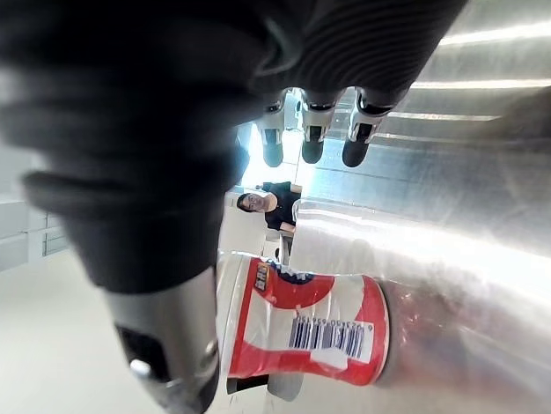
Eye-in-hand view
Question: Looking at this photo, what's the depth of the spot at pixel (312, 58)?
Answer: ~2.9 in.

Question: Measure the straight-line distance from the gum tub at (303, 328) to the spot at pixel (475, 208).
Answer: ~4.4 in.

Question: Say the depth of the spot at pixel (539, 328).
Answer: ~3.8 in.

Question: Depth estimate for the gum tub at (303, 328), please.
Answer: ~6.2 in.

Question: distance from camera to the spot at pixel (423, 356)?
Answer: ~5.8 in.

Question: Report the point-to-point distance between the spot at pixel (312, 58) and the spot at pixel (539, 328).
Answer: ~4.8 in.

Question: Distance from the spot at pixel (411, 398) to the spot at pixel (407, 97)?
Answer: ~8.5 in.

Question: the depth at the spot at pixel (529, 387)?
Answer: ~3.7 in.

